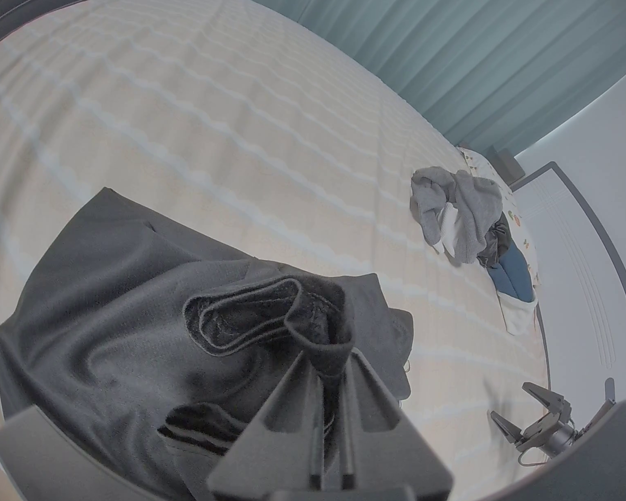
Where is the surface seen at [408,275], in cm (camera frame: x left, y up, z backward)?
(-12.7, -3.5, -26.4)

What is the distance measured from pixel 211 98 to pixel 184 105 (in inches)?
1.65

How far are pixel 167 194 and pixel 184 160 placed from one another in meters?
0.043

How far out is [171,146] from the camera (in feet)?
0.577

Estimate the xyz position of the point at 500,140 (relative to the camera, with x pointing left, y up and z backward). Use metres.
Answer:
(-1.321, 0.780, -1.047)

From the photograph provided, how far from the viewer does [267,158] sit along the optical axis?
230mm

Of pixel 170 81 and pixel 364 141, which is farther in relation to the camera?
pixel 364 141

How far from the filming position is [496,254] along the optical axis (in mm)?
416

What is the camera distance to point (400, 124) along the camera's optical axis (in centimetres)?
56.0

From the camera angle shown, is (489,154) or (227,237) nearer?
(227,237)

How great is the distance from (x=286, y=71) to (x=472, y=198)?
0.458m

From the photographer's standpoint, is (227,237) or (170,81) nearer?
(227,237)

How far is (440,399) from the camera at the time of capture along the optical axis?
204 mm

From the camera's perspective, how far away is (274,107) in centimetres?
27.8

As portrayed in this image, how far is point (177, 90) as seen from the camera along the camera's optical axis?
8.00 inches

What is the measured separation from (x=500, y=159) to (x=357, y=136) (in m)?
1.504

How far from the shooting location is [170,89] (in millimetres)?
198

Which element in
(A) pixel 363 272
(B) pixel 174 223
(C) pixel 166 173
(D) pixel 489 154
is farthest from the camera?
(D) pixel 489 154

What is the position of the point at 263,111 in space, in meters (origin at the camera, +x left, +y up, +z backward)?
(0.073, 0.195, -0.262)

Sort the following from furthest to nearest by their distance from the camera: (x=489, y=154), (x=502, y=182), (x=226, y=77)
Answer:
(x=489, y=154) → (x=502, y=182) → (x=226, y=77)

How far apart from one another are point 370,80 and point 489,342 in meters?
0.959

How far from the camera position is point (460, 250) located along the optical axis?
0.320 meters

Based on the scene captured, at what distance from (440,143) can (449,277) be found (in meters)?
0.774
